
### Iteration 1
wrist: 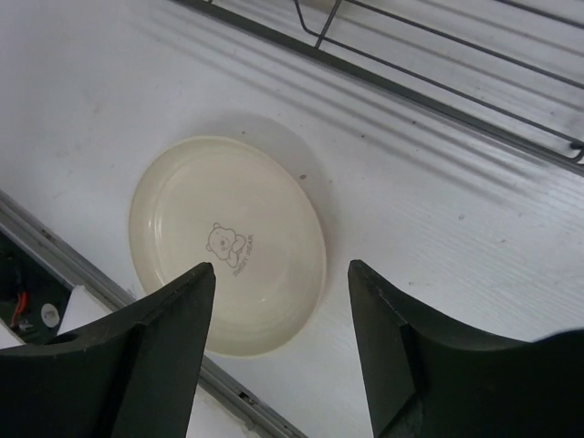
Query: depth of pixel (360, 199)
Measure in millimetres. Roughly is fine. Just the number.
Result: 290
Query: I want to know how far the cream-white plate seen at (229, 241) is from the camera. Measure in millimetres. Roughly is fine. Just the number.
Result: 326
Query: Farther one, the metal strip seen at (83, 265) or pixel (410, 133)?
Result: metal strip seen at (83, 265)

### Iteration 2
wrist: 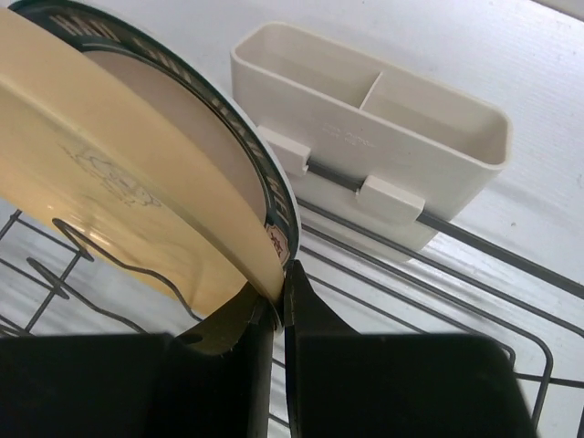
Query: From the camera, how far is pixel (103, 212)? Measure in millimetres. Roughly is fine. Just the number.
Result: 176
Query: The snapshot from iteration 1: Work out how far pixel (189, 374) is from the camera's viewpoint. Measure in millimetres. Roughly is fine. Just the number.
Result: 112
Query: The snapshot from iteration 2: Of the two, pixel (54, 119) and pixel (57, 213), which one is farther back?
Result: pixel (57, 213)
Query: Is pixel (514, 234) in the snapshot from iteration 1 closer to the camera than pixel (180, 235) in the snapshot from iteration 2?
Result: no
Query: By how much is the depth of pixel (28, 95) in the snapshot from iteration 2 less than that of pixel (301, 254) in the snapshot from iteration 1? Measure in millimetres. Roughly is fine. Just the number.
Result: 237
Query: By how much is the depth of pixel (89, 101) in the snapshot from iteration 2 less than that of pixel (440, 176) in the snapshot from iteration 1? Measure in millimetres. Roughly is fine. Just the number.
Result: 198
